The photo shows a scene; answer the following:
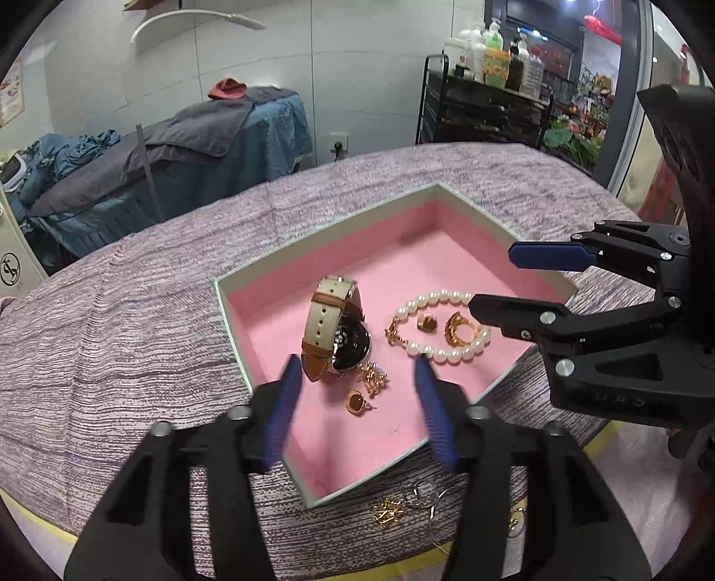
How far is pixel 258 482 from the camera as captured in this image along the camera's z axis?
0.417 feet

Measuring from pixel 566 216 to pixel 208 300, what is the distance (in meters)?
0.409

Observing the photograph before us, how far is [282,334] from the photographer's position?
0.193m

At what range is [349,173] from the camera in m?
0.332

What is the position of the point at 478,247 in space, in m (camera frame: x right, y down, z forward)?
(0.103, -0.034, 0.213)

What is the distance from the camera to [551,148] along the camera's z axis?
5.100 ft

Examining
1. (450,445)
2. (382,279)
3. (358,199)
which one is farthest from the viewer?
(358,199)

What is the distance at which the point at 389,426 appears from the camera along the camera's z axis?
0.149 metres

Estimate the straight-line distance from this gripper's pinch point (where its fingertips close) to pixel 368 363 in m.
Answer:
0.039

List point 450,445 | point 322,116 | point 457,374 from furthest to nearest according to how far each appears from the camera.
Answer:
point 322,116
point 457,374
point 450,445

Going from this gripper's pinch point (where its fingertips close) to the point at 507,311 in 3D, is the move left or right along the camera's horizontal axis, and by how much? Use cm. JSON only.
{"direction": "right", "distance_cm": 7.2}

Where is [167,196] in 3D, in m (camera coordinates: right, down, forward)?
(-0.522, -0.253, 0.598)

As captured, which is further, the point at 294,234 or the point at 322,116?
the point at 322,116

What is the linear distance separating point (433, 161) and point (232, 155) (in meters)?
0.548

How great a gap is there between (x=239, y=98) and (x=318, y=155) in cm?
68.4

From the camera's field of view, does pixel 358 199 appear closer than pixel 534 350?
No

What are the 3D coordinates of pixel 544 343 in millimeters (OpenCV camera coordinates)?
(74, 22, 88)

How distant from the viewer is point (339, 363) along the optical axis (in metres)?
0.167

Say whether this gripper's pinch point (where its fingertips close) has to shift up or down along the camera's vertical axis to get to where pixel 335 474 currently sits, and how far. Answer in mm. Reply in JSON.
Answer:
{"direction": "down", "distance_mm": 73}

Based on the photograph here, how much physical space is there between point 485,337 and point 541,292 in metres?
0.056

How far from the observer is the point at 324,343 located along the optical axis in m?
0.135

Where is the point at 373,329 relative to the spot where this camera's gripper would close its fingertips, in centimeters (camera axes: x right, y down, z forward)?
(1.2, -0.6, 6.0)

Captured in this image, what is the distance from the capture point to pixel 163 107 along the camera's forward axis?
0.975m

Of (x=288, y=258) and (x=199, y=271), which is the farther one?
(x=199, y=271)

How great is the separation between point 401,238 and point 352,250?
49mm

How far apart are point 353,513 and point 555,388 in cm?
12.3

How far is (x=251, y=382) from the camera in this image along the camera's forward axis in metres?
0.126
